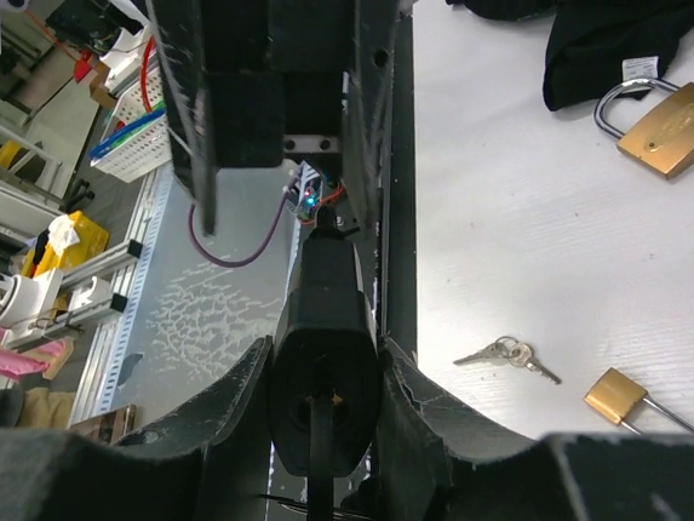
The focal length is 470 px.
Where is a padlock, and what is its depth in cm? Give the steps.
Location: (677, 132)
Edges: (635, 158), (678, 88)
Size in pixels = √((678 - 635)² + (158 - 88)²) = 82 px
Actual size ≈ 6.2 cm
Depth = focal length · actual size / size in pixels = 470 · 6.2 / 82 = 35.5 cm
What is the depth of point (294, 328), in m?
0.108
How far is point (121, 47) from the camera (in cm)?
127.8
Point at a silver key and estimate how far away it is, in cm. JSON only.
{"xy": [521, 354], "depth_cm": 36.6}
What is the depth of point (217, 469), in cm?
6.9
